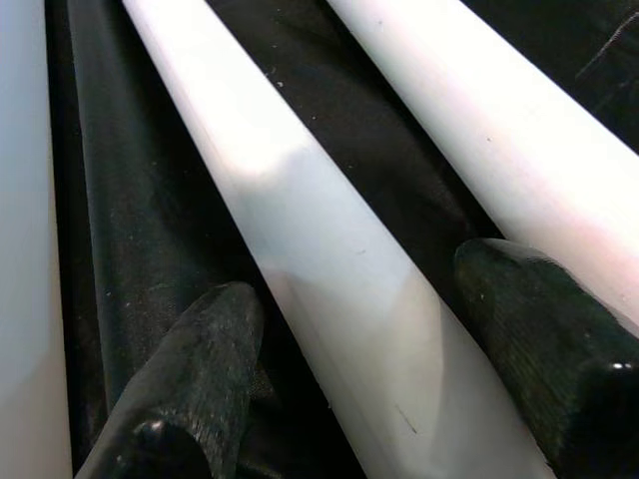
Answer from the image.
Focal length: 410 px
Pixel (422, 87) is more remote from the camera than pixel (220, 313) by 1.7 inches.
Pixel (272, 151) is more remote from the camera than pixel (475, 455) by 1.7 inches.
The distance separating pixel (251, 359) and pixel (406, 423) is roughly 1.3 inches.
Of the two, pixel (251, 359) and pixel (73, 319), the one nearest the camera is pixel (251, 359).
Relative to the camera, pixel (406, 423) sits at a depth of 3.1 inches.
